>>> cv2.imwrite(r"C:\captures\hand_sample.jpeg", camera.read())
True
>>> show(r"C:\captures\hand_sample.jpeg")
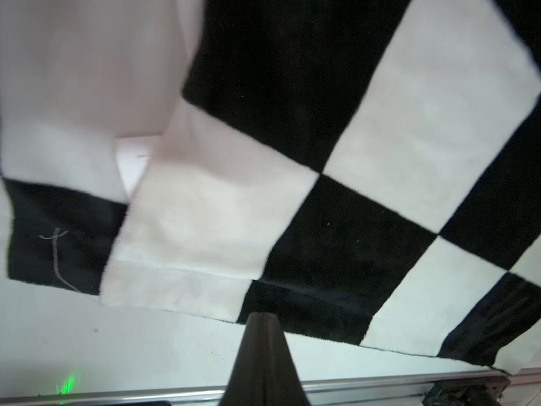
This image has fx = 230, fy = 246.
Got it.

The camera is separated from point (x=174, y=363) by 21.0 cm.
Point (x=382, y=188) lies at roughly 18.6 cm from the camera.
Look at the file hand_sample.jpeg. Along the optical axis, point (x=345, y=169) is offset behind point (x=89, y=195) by 3.7 cm.
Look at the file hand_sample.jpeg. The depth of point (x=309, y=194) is 17.0 cm.
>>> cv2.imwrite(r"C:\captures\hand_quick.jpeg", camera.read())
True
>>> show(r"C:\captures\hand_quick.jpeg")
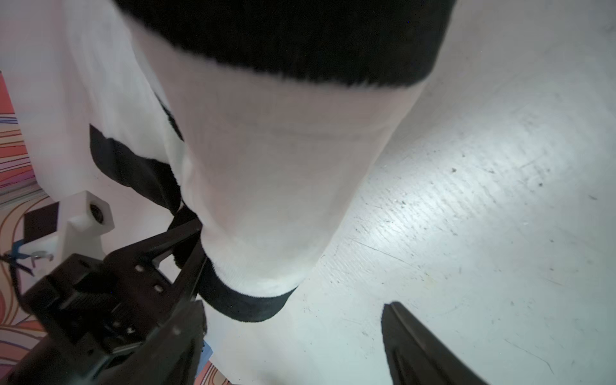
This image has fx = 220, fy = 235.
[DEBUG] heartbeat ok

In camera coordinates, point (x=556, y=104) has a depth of 9.8 cm.
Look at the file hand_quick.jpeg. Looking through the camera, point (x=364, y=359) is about 25.2 cm away.
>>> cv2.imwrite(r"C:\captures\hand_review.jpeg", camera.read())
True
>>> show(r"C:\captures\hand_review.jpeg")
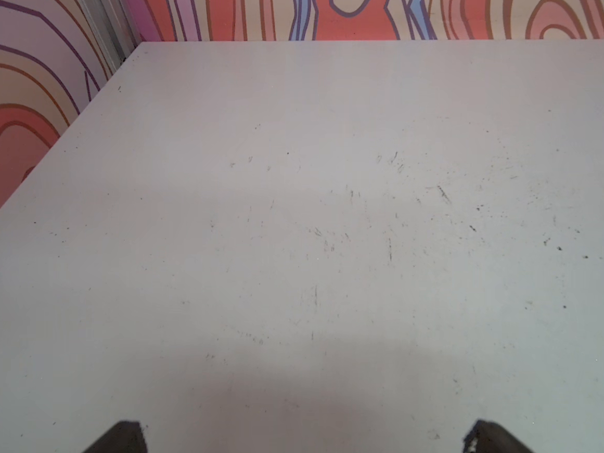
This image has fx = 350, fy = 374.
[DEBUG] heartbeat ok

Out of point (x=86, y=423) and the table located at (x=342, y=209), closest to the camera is point (x=86, y=423).
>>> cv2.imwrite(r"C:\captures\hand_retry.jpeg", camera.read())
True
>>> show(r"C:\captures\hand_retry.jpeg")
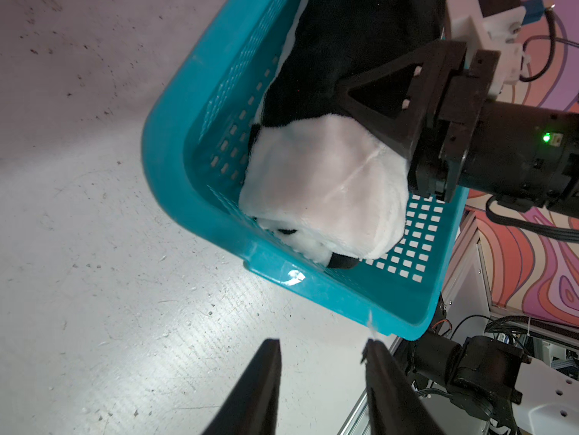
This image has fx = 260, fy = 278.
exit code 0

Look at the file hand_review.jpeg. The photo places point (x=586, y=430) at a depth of 13.9 cm.
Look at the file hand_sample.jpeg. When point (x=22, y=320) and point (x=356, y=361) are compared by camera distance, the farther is point (x=356, y=361).
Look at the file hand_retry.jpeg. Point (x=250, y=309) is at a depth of 24.5 cm.
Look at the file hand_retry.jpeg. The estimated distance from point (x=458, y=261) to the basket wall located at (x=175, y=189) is 56.2 cm.
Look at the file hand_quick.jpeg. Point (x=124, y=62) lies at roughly 17.4 cm from the camera.
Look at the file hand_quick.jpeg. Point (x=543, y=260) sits 12.8 cm from the camera.
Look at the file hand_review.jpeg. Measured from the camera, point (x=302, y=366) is 16.3 cm away.
